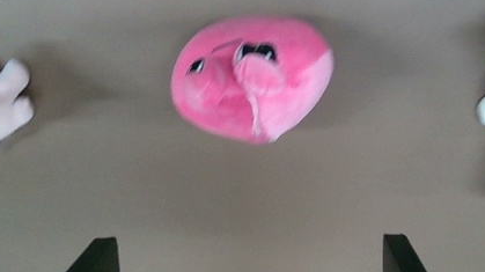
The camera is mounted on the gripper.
Operator: how far do the fingers have to go forward to get to the pink toy at (x=250, y=75)
A: 26.1 cm B: 45.0 cm
Robot: A: 26.1 cm
Operator: The pink toy at (x=250, y=75) — how much sideways and how much up or down to line up?
A: 1.5 cm left / 3.4 cm up B: 1.5 cm left / 3.4 cm down
Robot: A: 1.5 cm left / 3.4 cm up
